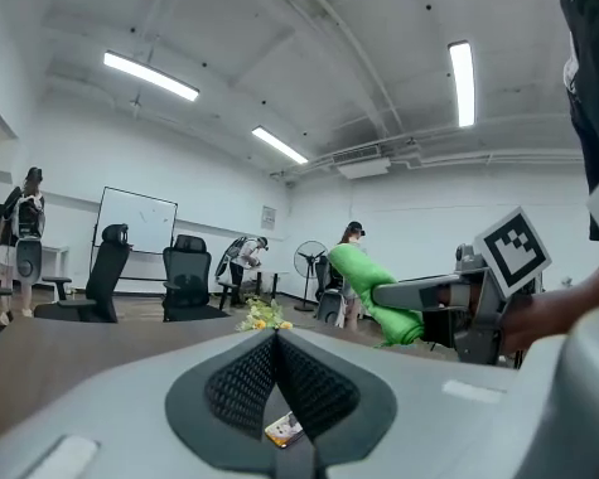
(1) What depth does the camera see the spot at (309, 196) at in m?
Solution: 4.82 m
(2) distance camera the spot at (130, 305)
Use m.
Solution: 2.01 m
(3) need distance the spot at (130, 305) to the spot at (212, 122)
Use m.
Solution: 3.30 m
(4) Looking at this photo, what's the depth of the spot at (361, 315) in m?
Solution: 3.53 m
(5) distance from camera to the spot at (250, 293) in m?
Solution: 3.80 m
